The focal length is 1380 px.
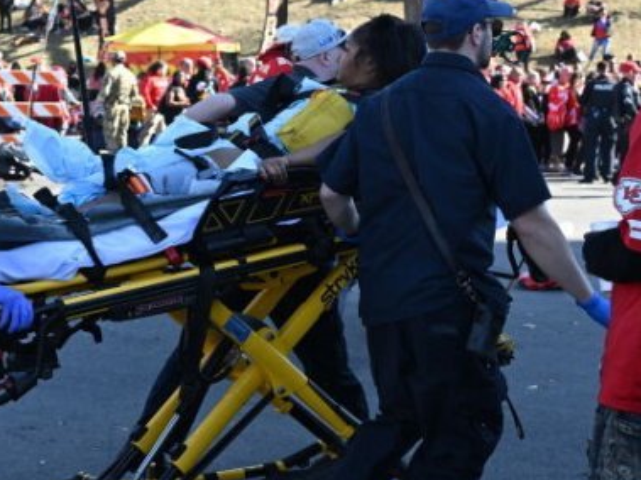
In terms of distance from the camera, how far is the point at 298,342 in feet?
17.5

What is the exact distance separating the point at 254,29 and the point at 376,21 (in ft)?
130

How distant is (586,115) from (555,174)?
5.96 ft

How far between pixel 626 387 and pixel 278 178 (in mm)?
1631

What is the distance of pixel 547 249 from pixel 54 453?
288cm

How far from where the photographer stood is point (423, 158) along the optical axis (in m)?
4.27

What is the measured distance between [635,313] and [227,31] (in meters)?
41.8

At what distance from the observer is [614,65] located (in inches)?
914

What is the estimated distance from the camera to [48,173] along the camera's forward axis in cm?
475

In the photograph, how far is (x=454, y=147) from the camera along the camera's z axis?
4.24 meters

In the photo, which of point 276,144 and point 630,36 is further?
point 630,36

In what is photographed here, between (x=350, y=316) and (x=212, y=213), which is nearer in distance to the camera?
(x=212, y=213)

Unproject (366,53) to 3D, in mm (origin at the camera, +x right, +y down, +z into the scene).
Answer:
(171, -696, 5110)

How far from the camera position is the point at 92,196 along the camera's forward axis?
4.64 m

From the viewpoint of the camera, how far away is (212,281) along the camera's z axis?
15.0ft

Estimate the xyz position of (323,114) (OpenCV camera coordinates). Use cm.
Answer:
(1, -46, 497)

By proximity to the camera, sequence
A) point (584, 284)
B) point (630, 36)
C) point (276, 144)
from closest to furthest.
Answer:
point (584, 284)
point (276, 144)
point (630, 36)

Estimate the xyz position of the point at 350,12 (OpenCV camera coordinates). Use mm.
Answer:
(969, -7189, 43248)

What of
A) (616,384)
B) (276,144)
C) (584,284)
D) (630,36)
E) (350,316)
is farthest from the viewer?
(630,36)

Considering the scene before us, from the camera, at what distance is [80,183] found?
4.68m

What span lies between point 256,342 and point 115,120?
16945 millimetres

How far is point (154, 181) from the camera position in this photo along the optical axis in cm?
476

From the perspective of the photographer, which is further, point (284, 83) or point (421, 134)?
point (284, 83)
